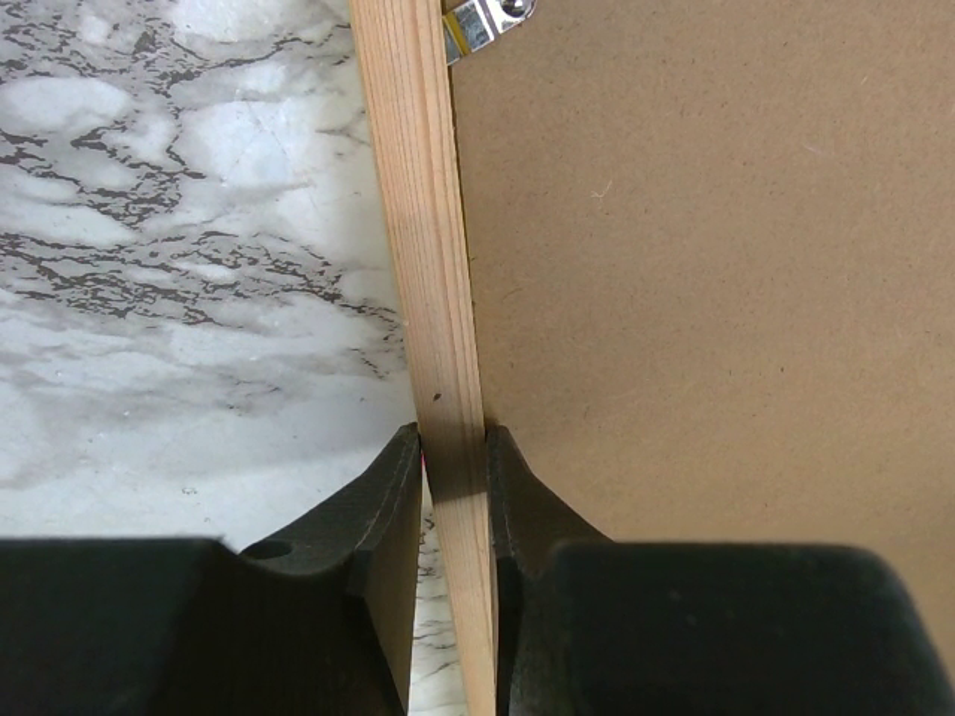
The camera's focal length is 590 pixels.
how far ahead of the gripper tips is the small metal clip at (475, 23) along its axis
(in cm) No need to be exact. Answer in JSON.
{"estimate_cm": 4}
